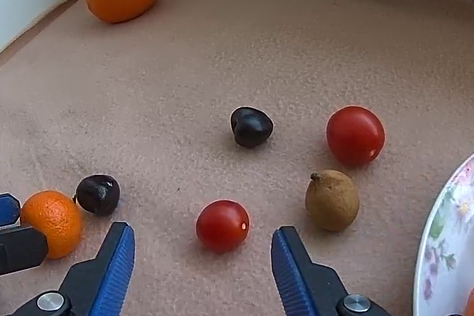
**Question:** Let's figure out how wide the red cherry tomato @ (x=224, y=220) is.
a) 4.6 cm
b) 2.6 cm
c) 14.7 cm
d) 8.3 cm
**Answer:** b

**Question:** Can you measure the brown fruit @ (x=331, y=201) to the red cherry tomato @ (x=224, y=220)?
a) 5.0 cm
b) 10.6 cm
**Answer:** a

